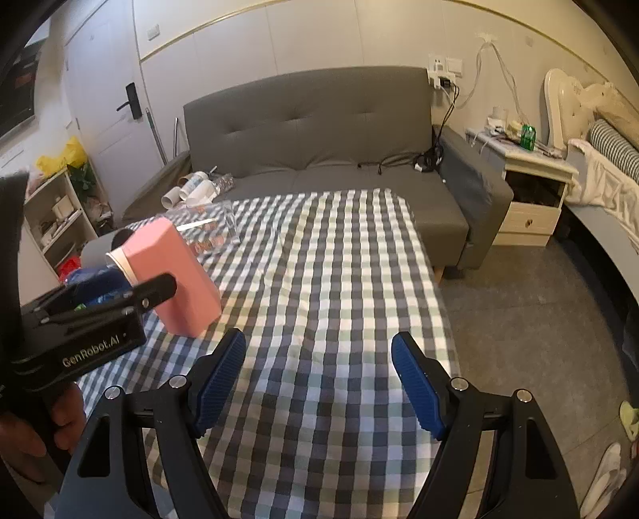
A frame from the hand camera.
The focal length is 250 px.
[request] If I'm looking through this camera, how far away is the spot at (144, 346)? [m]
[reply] 0.197
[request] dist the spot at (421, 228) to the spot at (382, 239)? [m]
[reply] 0.459
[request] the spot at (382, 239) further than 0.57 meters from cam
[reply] no
